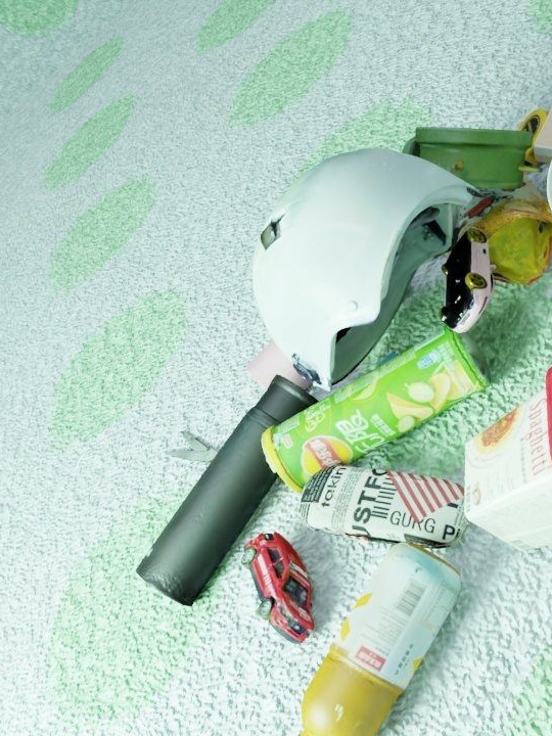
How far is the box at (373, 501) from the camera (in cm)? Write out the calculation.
Edge pixels: (301, 495), (464, 515)
True span ≈ 14.5 cm
Span in the image = √((464 − 301)² + (515 − 495)²) = 164 px
Focal length ≈ 940 px
Distance from the camera = focal length × true span / span in the image = 940 × 14.5 / 164 = 83.1 cm
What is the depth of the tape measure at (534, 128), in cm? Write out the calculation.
Edge pixels: (535, 109), (524, 171)
True span ≈ 7.0 cm
Span in the image = √((535 − 524)² + (171 − 109)²) = 63 px
Distance from the camera = focal length × true span / span in the image = 940 × 7.0 / 63 = 104.4 cm
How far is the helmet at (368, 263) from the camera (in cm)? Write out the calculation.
Edge pixels: (437, 165), (282, 365)
True span ≈ 23.9 cm
Span in the image = √((437 − 282)² + (365 − 165)²) = 253 px
Distance from the camera = focal length × true span / span in the image = 940 × 23.9 / 253 = 88.8 cm
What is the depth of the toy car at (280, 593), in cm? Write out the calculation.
Edge pixels: (273, 532), (292, 641)
True span ≈ 10.1 cm
Span in the image = √((292 − 273)² + (641 − 532)²) = 111 px
Distance from the camera = focal length × true span / span in the image = 940 × 10.1 / 111 = 85.5 cm
